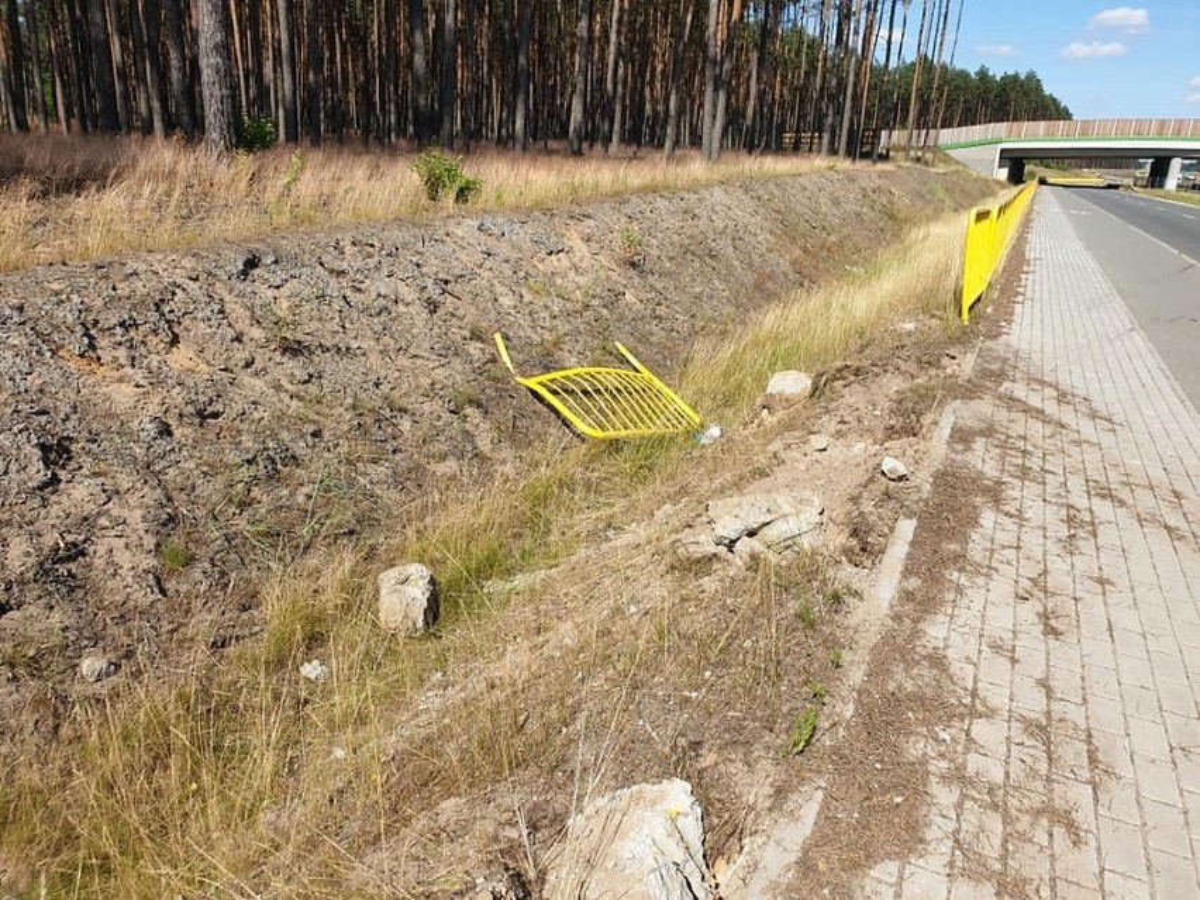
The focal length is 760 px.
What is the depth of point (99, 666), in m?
3.725
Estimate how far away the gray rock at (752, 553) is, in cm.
439.1
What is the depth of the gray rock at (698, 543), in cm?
457.4
